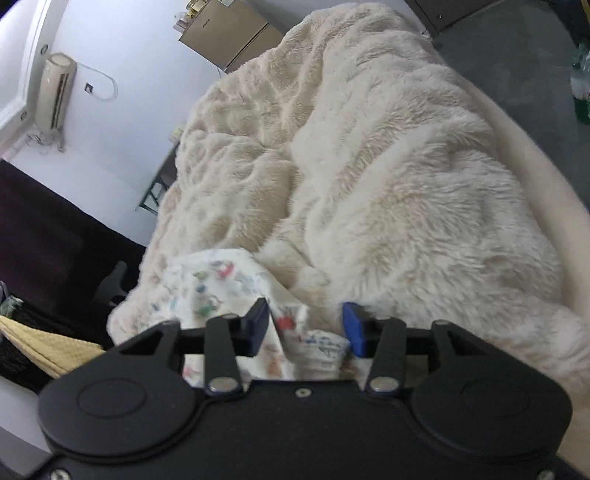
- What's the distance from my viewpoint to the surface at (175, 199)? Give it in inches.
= 47.4
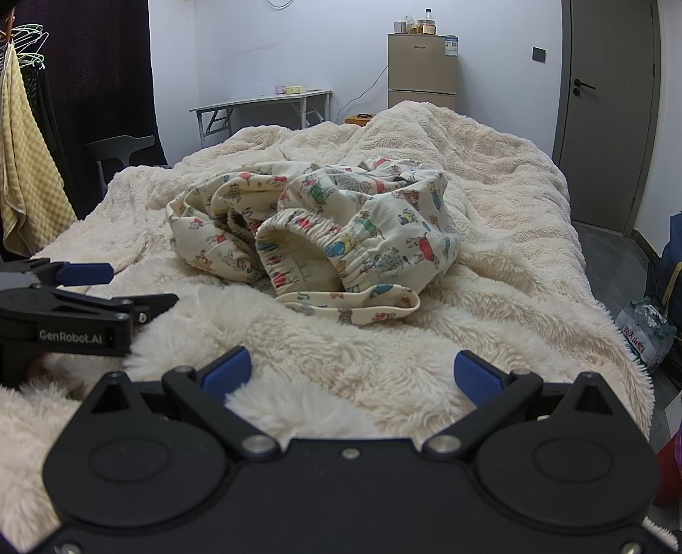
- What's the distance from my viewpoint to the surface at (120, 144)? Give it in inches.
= 48.2
